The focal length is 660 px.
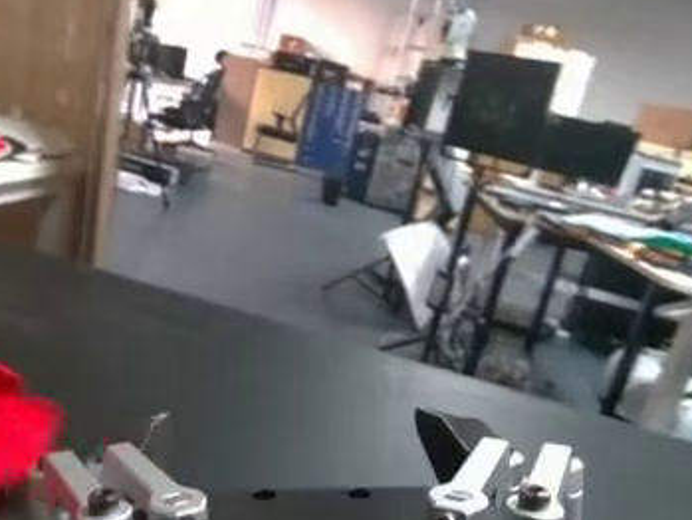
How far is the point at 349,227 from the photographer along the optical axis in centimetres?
517.3

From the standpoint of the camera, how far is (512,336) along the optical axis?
11.478ft

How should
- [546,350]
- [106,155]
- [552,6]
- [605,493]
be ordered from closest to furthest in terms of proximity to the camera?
1. [605,493]
2. [106,155]
3. [546,350]
4. [552,6]

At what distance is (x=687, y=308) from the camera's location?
4.944 ft

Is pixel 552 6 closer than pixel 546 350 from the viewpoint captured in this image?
No

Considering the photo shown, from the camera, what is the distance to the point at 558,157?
3.900 metres

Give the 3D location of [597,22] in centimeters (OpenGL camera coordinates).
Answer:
(237.9, 226.3, -659.6)

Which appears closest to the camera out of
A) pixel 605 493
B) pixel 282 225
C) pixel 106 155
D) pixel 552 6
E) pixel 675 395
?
pixel 605 493

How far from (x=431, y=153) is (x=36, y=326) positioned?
345.5 centimetres

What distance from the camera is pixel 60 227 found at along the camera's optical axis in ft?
4.090

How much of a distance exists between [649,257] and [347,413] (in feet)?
4.447

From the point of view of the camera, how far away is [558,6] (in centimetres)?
657.0

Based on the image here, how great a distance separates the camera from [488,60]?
2.201 metres

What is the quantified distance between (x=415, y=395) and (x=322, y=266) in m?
3.369

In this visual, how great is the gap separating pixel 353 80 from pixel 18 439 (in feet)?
21.923

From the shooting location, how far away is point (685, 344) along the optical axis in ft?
5.301

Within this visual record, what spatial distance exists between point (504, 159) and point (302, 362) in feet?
5.686

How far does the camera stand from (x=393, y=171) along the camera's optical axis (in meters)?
6.341

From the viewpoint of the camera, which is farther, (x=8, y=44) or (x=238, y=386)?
(x=8, y=44)

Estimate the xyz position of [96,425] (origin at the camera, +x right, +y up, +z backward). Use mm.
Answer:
(-157, -104, -392)

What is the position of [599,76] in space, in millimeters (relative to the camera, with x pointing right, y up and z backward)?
(2439, 1781, -6709)

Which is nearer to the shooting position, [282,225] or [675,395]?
[675,395]

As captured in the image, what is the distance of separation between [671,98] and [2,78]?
21.993 feet
